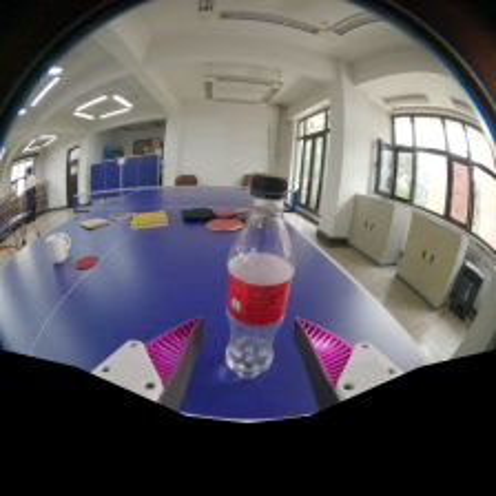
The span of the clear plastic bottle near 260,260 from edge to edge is 5.4 cm.
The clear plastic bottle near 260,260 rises 23.8 cm from the table.
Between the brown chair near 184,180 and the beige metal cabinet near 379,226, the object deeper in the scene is the brown chair.
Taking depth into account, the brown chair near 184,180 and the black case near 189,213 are 516.9 cm apart.
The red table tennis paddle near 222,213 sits 106.8 cm from the camera.
